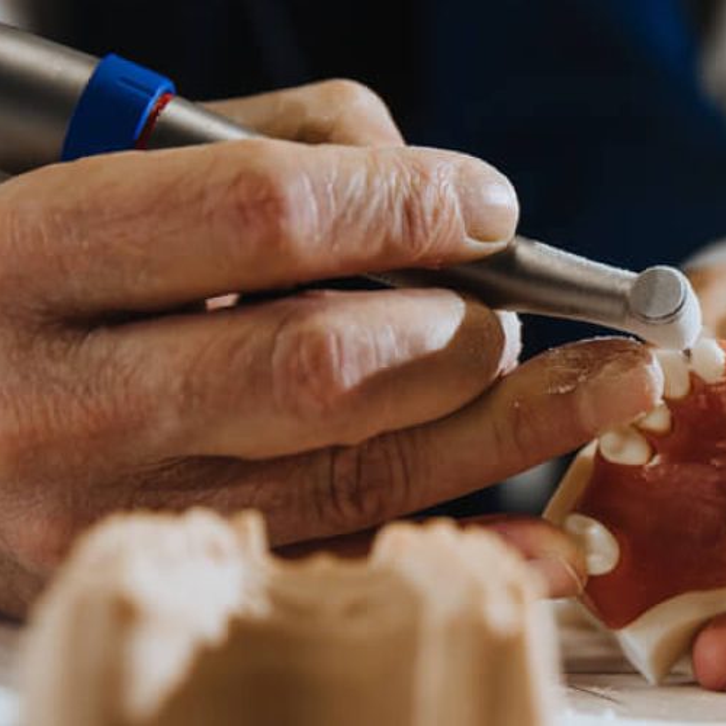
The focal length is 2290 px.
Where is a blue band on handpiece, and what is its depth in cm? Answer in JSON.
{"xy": [113, 108], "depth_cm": 34.3}
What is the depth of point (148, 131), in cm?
34.8
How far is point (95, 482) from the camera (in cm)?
35.7
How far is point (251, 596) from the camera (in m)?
0.259
